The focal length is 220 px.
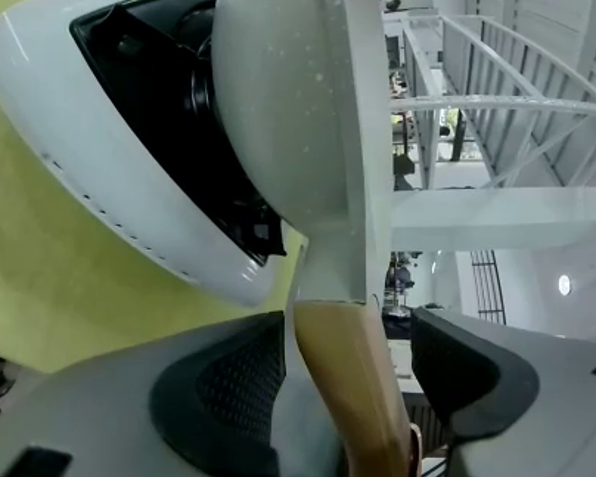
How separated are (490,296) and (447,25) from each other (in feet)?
19.922

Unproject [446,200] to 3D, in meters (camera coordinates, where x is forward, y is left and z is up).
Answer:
(0.848, -0.660, 0.158)

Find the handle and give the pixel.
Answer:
[354, 412]

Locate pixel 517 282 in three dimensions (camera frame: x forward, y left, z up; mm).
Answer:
(4158, -5583, -1445)

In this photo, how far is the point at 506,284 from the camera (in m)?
4.303

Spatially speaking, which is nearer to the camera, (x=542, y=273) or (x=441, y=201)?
(x=441, y=201)

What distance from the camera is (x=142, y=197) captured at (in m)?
0.124

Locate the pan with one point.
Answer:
(294, 71)

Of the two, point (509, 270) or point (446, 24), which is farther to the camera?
point (509, 270)

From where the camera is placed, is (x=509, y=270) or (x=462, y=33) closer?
(x=462, y=33)

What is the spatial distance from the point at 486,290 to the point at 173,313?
6705 mm

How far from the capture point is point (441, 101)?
57.4 centimetres

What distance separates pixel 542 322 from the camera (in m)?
3.499

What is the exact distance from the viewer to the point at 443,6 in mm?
2277

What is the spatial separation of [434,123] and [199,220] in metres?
0.908

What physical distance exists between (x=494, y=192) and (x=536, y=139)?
79.5cm

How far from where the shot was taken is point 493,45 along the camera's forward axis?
1.028m

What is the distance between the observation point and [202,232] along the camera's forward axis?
0.162m

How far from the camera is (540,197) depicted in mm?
637
